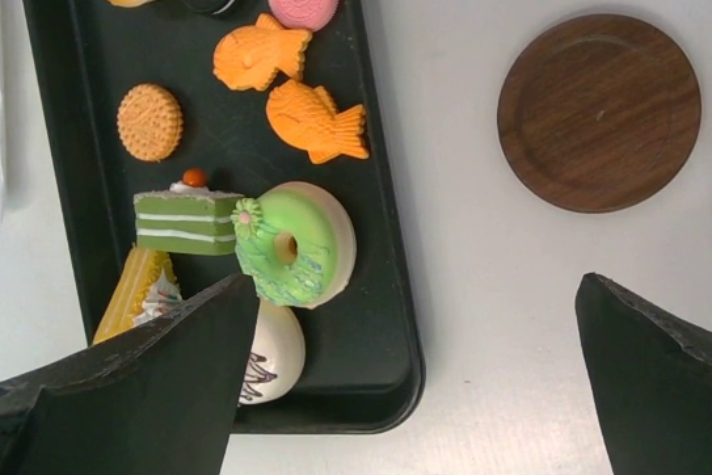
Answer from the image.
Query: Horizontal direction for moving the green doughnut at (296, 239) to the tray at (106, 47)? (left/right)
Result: left
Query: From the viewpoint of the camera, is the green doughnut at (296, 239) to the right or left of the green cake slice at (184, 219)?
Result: right
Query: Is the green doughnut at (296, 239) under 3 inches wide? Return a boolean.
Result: true
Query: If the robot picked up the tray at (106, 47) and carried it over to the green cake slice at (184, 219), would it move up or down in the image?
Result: down
